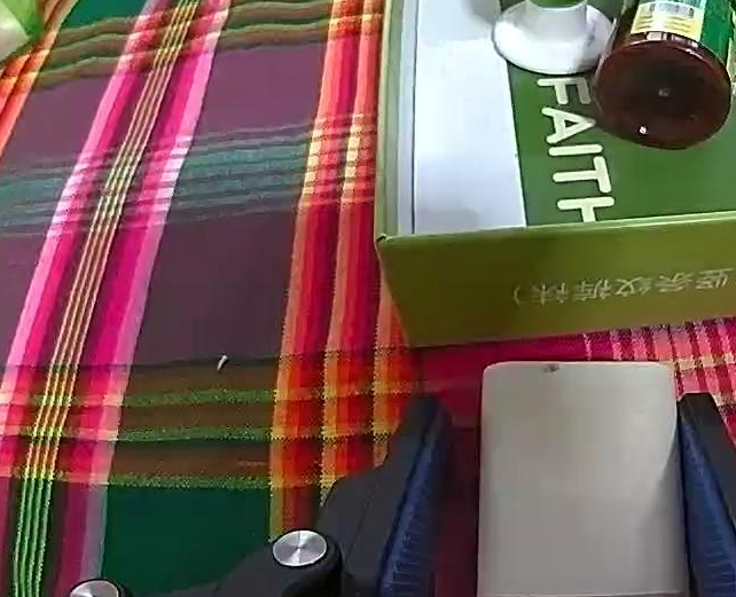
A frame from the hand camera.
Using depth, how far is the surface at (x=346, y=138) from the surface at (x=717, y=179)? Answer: 0.091 metres
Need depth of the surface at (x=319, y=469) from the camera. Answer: 0.131 metres
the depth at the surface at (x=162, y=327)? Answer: 0.156 metres
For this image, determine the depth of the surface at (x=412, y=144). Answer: 0.164 metres
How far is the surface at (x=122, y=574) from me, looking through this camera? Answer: 0.128 metres
